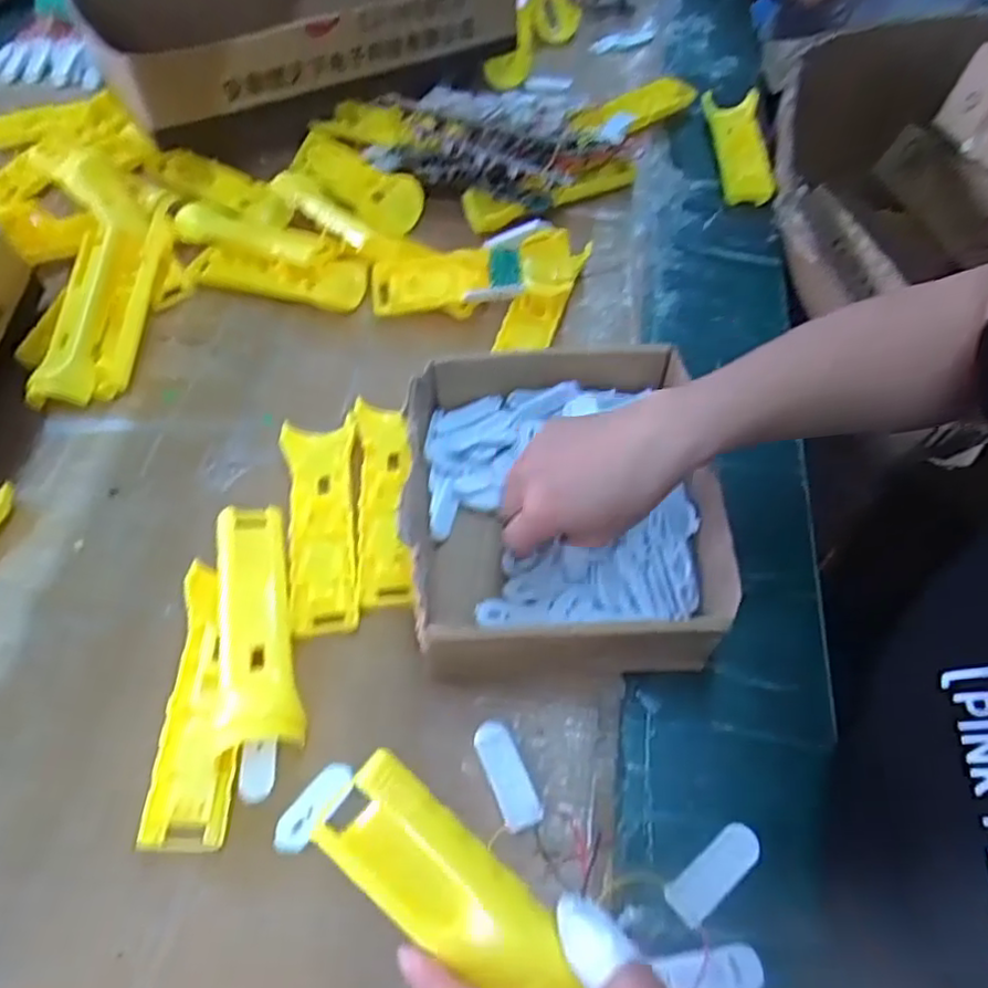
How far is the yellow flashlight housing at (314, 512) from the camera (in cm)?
49.0
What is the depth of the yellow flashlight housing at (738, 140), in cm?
72.2
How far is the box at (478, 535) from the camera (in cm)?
45.5
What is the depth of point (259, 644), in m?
0.418
